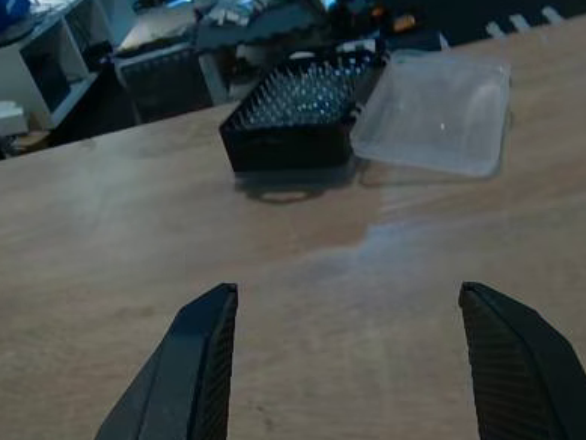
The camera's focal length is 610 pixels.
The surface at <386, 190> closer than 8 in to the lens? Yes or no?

No

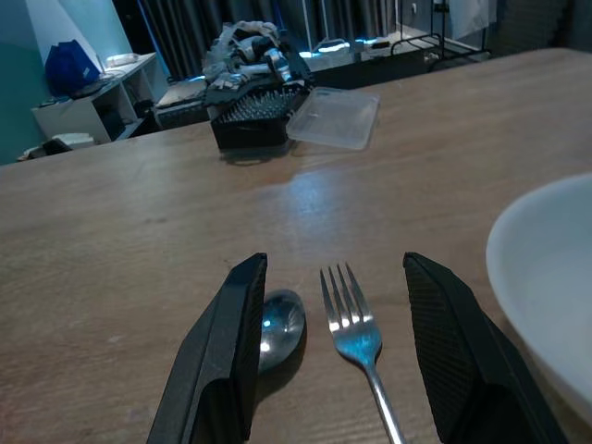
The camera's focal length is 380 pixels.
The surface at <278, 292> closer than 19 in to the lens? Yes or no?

Yes

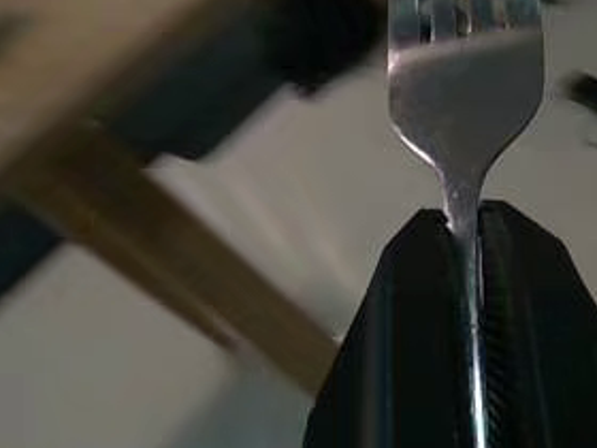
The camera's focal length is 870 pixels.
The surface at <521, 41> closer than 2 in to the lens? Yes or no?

No

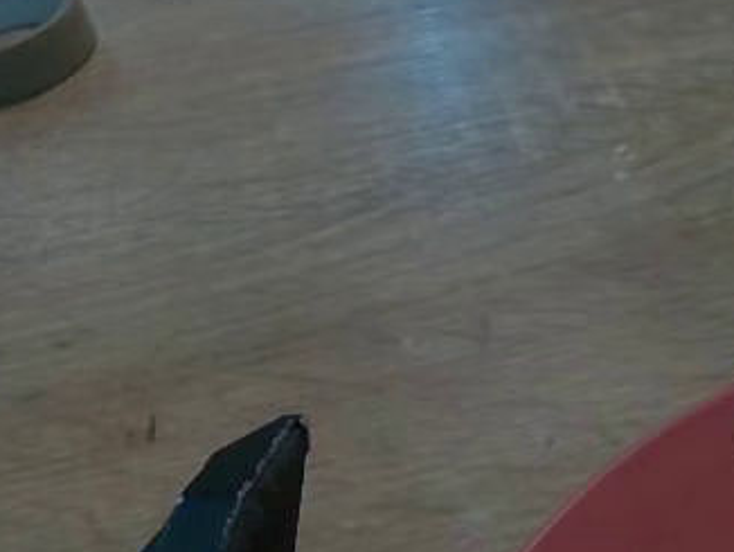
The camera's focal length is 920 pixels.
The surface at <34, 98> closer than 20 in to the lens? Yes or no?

Yes

